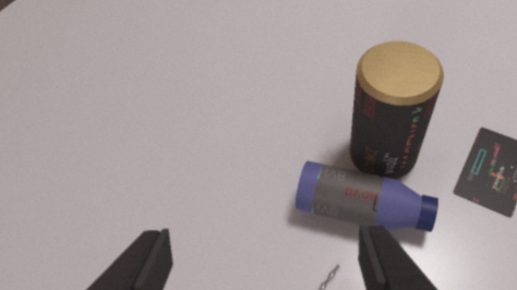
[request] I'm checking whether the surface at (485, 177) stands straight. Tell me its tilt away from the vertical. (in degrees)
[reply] 90°.
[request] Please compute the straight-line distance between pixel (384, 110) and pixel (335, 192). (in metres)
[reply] 0.082 m.
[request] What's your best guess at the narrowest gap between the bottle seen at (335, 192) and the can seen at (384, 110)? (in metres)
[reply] 0.010 m.
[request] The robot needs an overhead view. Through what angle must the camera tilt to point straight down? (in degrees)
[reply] 35°.
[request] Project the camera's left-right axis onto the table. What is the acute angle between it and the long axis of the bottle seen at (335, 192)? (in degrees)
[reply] 19°.
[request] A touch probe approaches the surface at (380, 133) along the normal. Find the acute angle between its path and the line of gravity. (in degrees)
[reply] 90°.
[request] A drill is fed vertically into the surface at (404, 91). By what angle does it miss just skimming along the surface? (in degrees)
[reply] 89°.
